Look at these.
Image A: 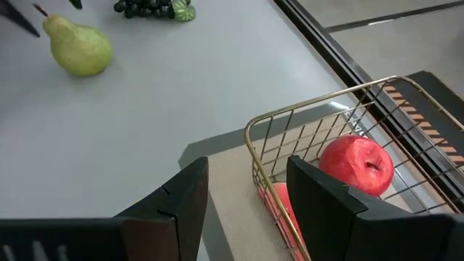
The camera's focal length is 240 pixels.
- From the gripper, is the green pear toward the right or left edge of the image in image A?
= left
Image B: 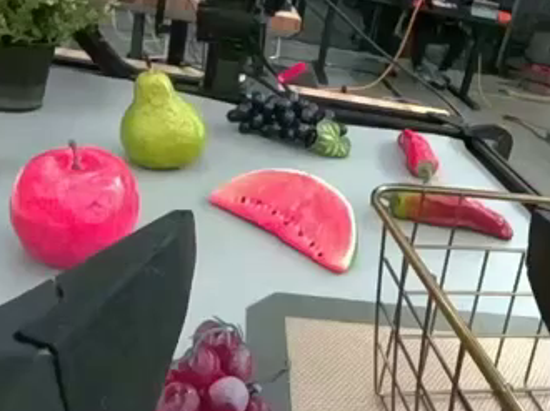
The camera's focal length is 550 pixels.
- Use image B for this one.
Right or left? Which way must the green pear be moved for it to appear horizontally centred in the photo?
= right
